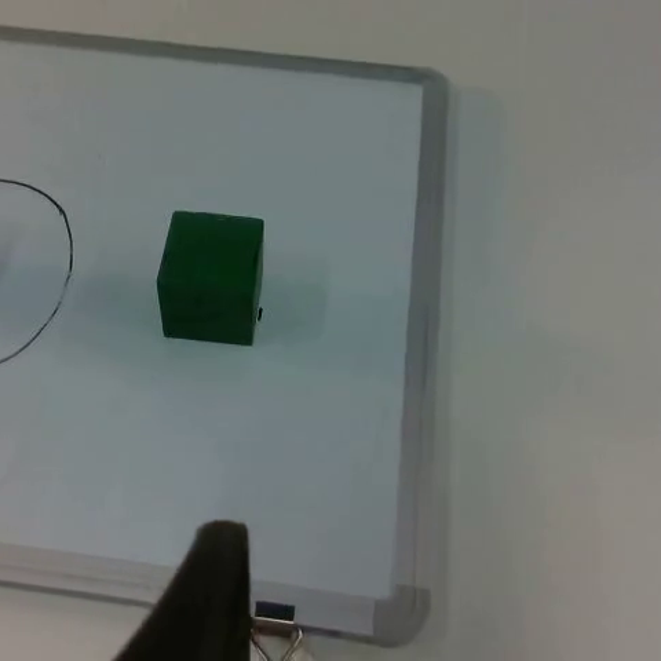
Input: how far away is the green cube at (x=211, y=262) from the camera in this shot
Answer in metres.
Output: Around 0.422 metres
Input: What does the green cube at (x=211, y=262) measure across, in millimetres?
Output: Around 51 millimetres
